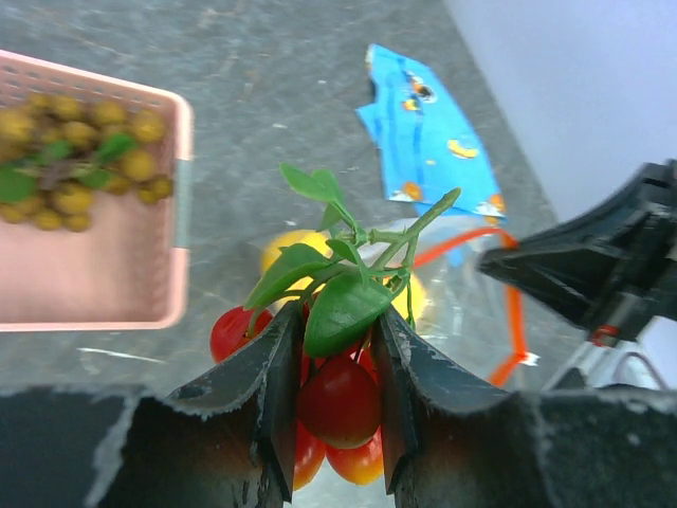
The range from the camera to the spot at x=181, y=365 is 0.38 m.
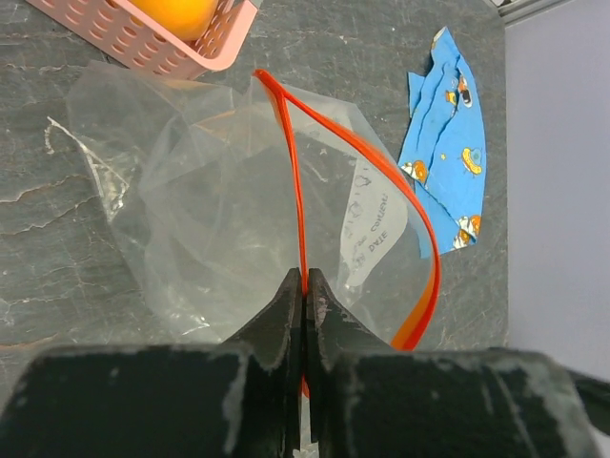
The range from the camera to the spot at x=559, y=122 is 0.70 m.
